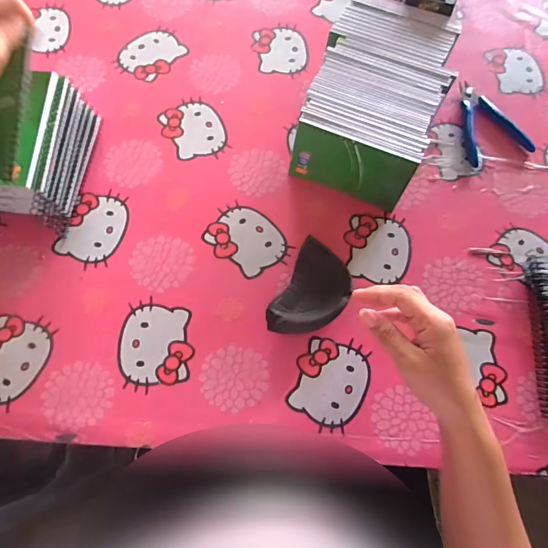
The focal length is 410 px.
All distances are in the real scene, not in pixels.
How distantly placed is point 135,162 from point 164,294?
6.46 inches

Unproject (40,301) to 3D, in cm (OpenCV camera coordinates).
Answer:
(-24.3, 2.8, 43.4)

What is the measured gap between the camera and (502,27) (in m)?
0.550

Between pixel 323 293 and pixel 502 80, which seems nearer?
pixel 323 293

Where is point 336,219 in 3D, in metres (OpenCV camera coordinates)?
(0.072, -0.063, 0.463)

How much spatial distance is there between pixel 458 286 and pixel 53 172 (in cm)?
43.9

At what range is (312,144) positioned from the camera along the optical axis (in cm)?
43.3

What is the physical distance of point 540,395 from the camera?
419mm

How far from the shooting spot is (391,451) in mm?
404

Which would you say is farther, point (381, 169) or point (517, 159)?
point (517, 159)

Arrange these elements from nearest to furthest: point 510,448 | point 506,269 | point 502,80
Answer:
point 510,448
point 506,269
point 502,80

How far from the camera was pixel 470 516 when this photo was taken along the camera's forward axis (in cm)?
33.6

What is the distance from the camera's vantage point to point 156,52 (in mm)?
524

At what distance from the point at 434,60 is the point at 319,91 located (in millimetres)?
138

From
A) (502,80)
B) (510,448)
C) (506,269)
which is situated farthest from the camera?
(502,80)

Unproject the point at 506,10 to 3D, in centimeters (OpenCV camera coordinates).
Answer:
(33.5, -37.8, 55.7)

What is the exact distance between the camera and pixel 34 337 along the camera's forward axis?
1.394ft

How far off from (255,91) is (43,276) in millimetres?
332

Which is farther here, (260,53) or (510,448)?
(260,53)

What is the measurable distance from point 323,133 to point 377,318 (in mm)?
200

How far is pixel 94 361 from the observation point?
1.379ft

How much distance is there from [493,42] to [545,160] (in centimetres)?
18.9

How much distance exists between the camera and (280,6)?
0.551 meters
